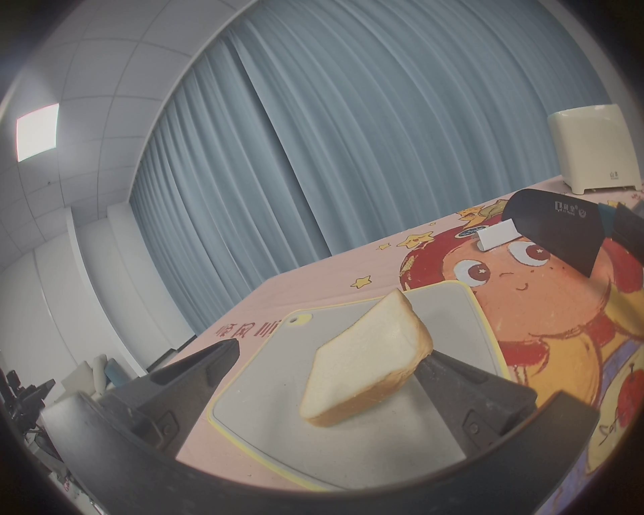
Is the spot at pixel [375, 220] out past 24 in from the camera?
Yes.

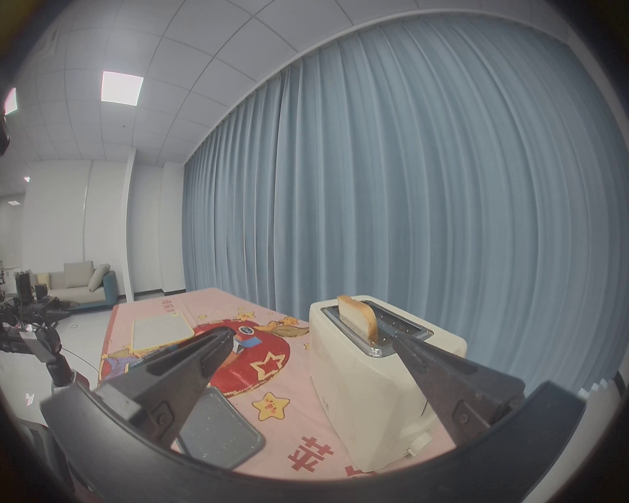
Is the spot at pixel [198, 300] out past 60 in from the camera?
No.

